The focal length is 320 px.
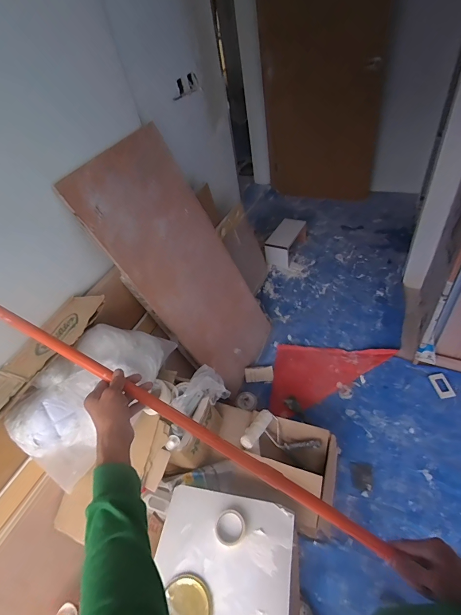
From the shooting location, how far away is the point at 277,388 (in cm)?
171.3

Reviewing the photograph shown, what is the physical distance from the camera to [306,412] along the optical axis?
157.7 centimetres

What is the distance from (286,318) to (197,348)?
724mm

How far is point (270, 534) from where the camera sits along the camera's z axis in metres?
0.99

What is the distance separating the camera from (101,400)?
47.7 centimetres

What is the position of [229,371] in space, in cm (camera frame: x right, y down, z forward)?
(-0.6, 33.9, 169.3)

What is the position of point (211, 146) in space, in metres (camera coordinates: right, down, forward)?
(-0.114, -0.956, 1.887)

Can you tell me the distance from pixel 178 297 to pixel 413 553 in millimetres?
1170

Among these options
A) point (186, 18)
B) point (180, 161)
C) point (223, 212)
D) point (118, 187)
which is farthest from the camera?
point (223, 212)

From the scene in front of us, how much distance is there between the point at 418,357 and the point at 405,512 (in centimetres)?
72.4

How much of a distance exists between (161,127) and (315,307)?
1.38 metres

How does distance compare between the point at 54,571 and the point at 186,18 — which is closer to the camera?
the point at 54,571

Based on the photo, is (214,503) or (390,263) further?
(390,263)

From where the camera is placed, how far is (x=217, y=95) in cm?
177.8

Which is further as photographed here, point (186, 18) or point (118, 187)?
point (186, 18)

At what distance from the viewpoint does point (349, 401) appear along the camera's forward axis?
1.62 metres

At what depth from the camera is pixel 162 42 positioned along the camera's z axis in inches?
55.44

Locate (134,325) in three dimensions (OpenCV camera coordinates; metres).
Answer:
(-0.418, 0.080, 1.391)

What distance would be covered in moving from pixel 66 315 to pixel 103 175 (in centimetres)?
52.3

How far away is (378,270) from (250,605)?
2004 millimetres

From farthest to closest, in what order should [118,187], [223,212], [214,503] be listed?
[223,212] > [118,187] > [214,503]

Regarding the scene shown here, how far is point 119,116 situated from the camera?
1.29 metres

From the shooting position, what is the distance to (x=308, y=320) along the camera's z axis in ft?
6.58
